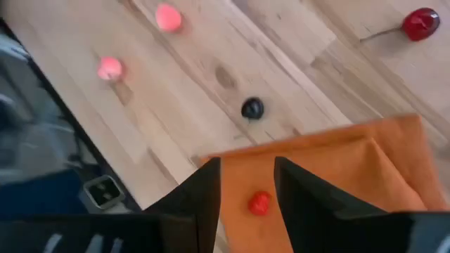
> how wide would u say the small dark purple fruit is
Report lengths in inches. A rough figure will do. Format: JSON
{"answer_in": 1}
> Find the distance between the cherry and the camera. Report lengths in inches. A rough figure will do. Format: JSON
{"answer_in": 7}
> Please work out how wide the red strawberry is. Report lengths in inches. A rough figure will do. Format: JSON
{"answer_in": 1}
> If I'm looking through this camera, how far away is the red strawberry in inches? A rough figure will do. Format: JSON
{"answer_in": 10}
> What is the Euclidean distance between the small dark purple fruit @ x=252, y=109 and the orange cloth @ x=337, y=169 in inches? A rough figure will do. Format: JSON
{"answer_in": 4}
